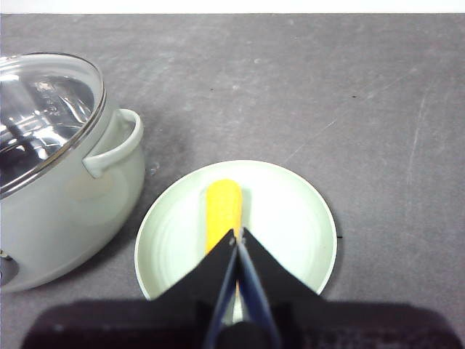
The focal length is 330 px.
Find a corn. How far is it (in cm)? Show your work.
Pixel: (222, 211)
Opposite edges: (205, 216), (241, 216)
Span in pixels = 241 - 205 = 36 px
Actual span ~ 3.7 cm
Distance from the camera = focal length * actual span / span in pixels = 330 * 3.7 / 36 = 33.9 cm
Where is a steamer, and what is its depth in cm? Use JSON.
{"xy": [72, 189], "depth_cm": 28.2}
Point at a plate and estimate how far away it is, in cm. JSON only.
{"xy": [298, 218], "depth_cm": 35.4}
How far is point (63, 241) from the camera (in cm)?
29.4
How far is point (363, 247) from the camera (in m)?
0.33
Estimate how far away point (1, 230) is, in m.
0.26
